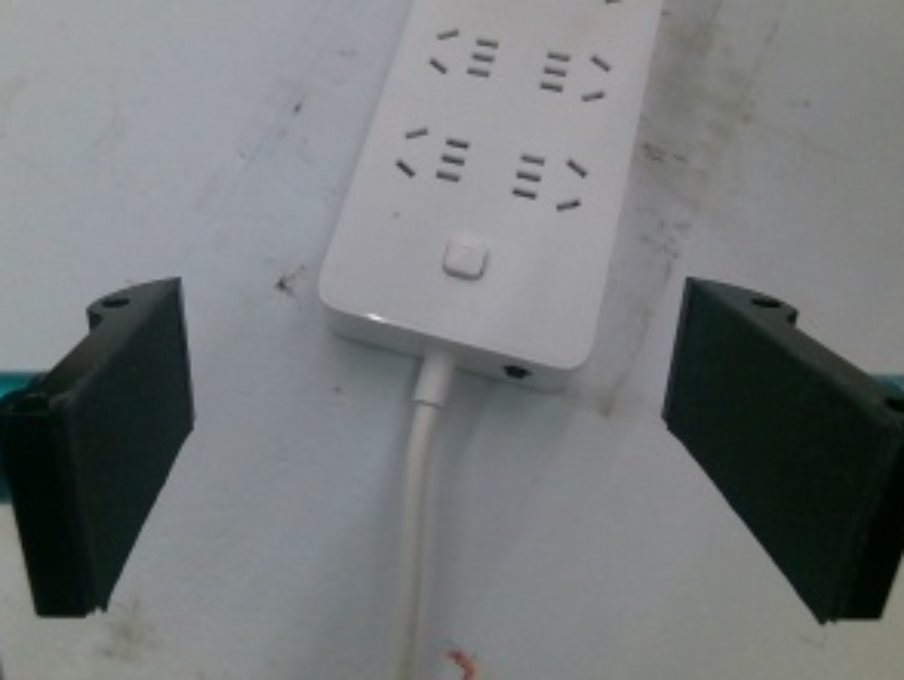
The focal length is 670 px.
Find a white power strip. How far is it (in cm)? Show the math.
Location: (465, 263)
Endpoints: (376, 116), (625, 169)
Size in pixels = √((625 - 376)² + (169 - 116)²) = 255 px
Physical size ≈ 8.4 cm
Distance from the camera = focal length × physical size / size in pixels = 670 × 8.4 / 255 = 22.1 cm
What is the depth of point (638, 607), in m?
0.200
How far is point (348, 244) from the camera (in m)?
0.213
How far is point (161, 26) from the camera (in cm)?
28.8
